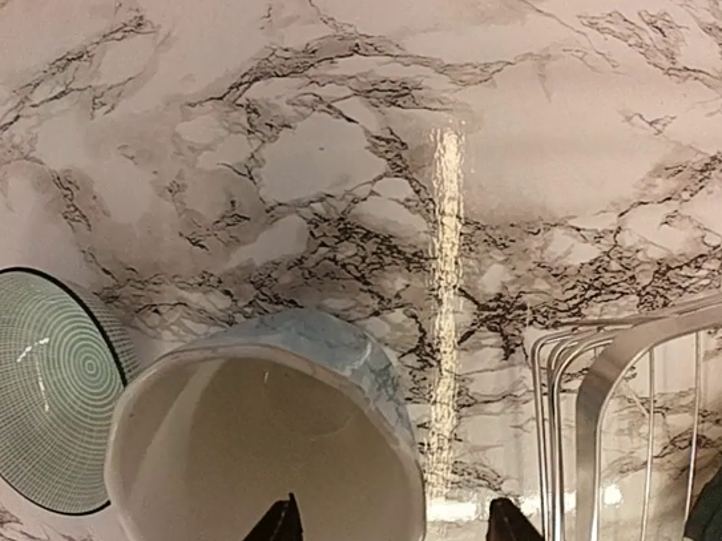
Q1. Which way to the bowl at pixel x=44, y=355 from the tool tip, left or right?
A: left B: right
A1. A

Q2. How far must the fingertips go to be at the light blue mug?
A: 11cm B: 23cm
A2. A

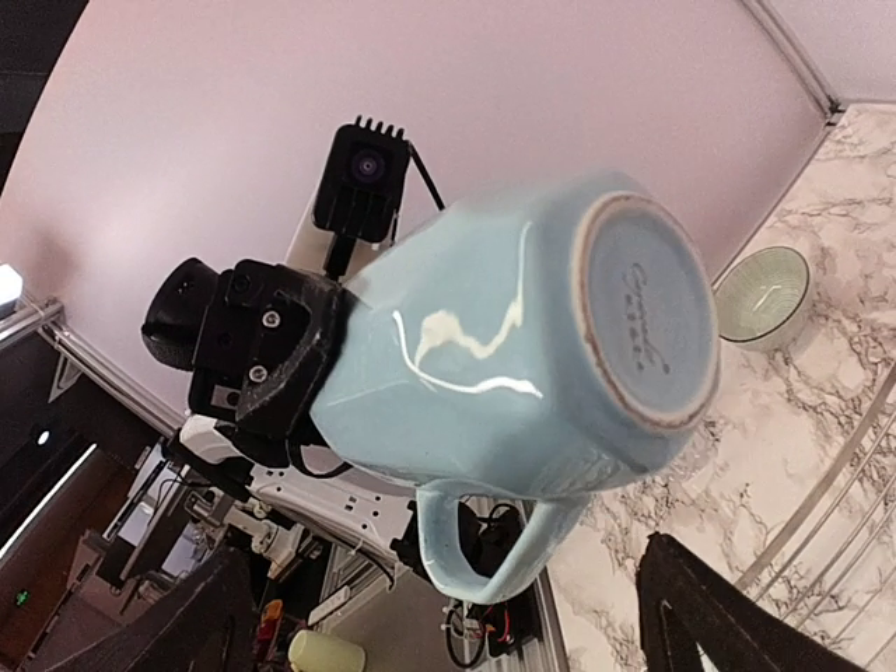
Q3. Which way to the light blue mug from the tool tip, left or right?
A: right B: left
A3. A

